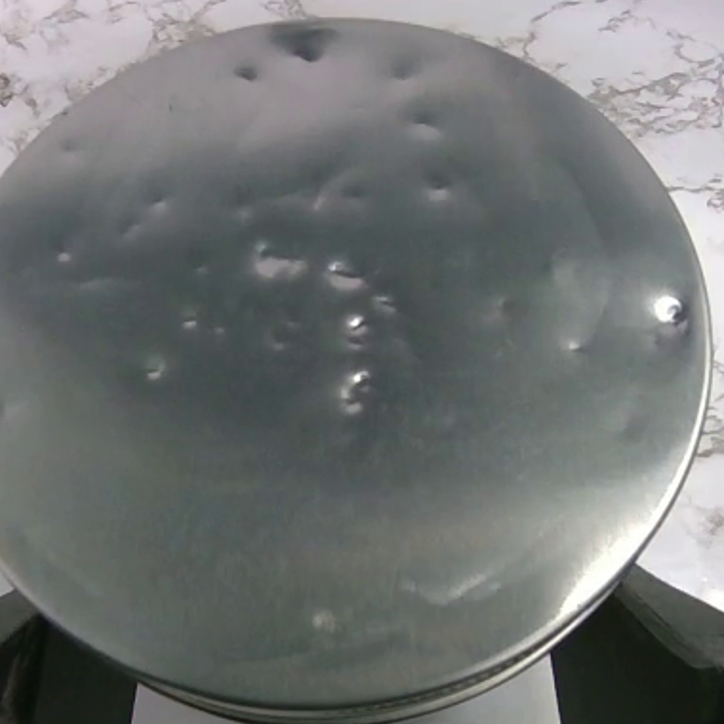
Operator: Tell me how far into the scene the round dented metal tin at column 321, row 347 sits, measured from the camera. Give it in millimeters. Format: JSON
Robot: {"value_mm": 76}
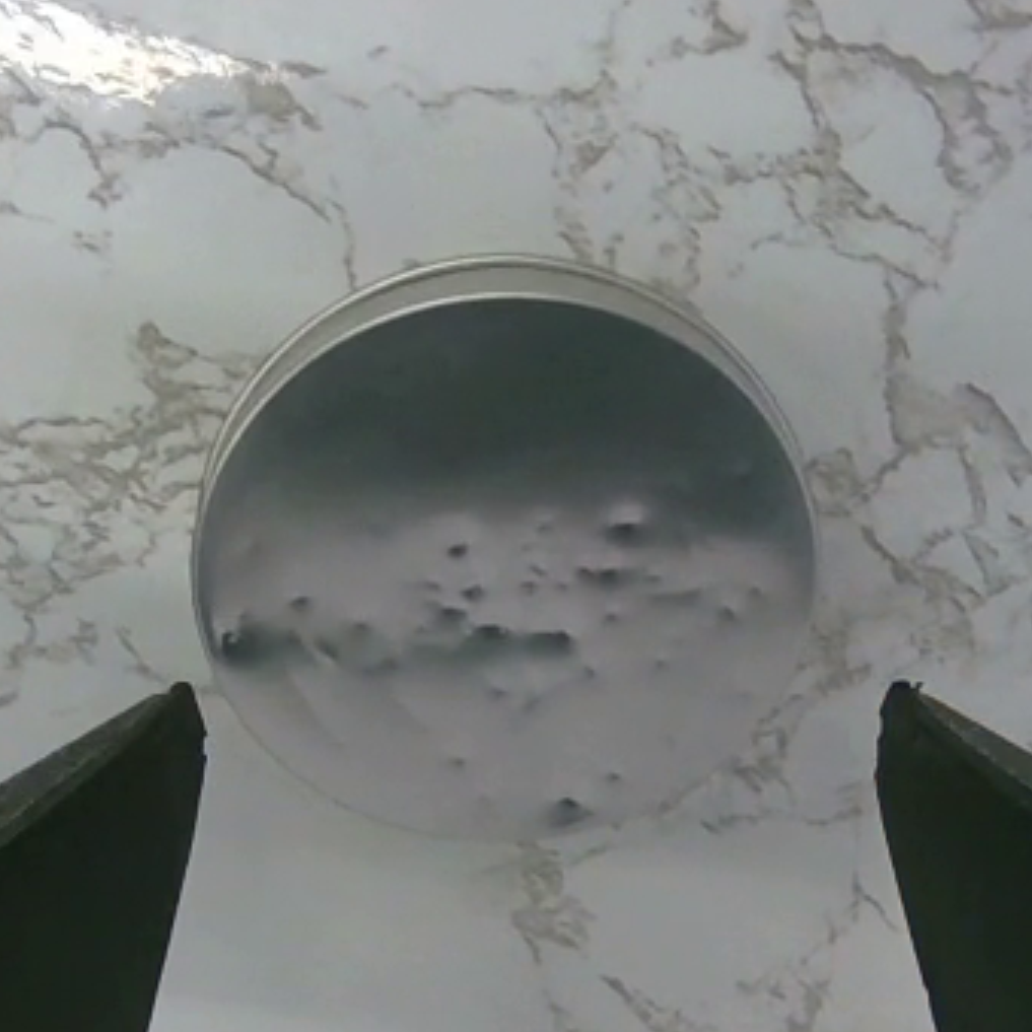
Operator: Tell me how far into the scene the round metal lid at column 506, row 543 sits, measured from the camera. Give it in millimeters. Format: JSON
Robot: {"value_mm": 157}
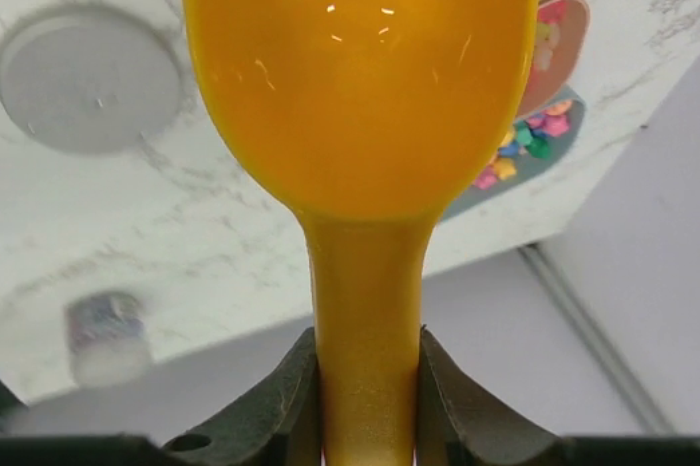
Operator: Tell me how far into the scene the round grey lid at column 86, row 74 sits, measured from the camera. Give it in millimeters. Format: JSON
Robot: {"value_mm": 258}
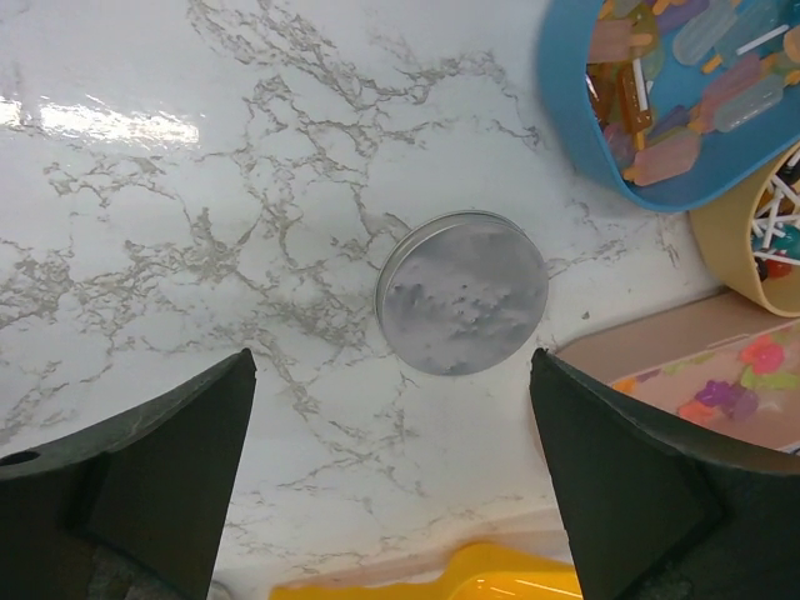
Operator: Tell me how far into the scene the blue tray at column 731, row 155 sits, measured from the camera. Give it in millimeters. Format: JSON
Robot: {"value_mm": 208}
